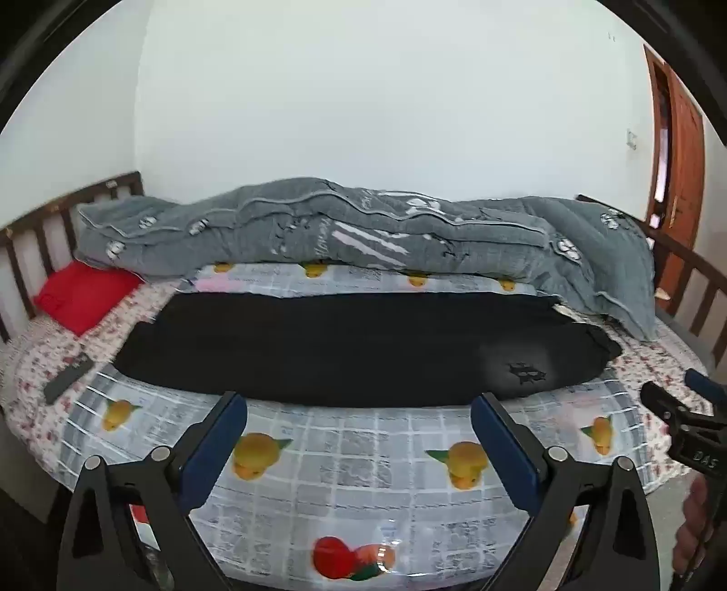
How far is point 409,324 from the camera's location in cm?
49.7

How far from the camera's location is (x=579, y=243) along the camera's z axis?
0.606 metres

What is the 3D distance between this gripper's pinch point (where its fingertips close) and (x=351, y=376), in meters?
0.252

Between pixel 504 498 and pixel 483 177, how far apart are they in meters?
0.901

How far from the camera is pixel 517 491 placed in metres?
0.063

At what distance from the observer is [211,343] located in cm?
42.0

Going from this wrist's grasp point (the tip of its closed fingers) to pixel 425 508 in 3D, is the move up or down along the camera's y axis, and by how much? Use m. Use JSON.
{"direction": "down", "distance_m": 0.169}

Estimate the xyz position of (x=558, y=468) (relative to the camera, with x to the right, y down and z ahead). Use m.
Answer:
(0.054, 0.042, 0.053)

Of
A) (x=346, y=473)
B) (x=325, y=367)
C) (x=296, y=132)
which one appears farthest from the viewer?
(x=296, y=132)

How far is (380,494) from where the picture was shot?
25.2 cm

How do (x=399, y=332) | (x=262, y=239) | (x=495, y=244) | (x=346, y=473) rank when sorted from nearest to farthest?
(x=346, y=473) → (x=399, y=332) → (x=495, y=244) → (x=262, y=239)

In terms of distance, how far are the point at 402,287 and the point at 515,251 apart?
302 mm

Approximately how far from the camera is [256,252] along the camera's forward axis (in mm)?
685

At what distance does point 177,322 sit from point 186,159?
749 mm

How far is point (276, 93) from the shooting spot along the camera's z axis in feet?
2.237

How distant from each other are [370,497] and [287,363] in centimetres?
21.9

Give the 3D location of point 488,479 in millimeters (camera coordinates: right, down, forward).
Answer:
(150, 190, 258)

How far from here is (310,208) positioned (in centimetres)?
66.8

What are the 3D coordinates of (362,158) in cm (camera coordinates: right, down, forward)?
(1.2, -50.0, 79.7)

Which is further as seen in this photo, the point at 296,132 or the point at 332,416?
the point at 296,132

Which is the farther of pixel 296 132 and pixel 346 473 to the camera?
pixel 296 132

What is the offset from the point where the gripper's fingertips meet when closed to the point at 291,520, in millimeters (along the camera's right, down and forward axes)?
(-69, 176, 94)

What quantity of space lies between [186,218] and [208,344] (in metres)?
0.464

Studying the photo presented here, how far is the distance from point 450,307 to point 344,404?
32.4 cm

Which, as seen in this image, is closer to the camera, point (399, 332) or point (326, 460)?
point (326, 460)

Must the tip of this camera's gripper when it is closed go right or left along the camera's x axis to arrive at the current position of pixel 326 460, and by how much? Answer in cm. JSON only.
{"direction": "left", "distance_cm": 3.7}

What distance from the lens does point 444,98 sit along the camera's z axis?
0.661m
